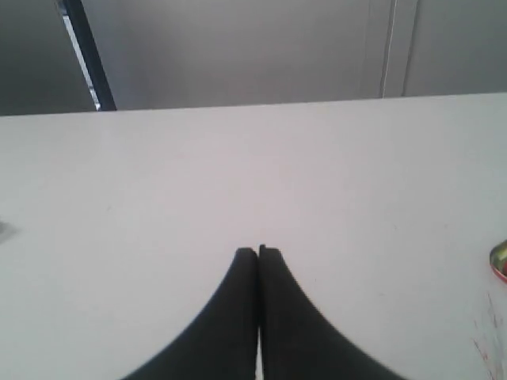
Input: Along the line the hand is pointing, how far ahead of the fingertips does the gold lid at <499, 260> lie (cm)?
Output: Approximately 24.1 centimetres.
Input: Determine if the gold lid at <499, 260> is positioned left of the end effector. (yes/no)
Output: No.
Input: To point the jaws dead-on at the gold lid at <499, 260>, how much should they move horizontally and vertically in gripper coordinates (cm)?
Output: 24.8 centimetres to the right, 15.1 centimetres down.
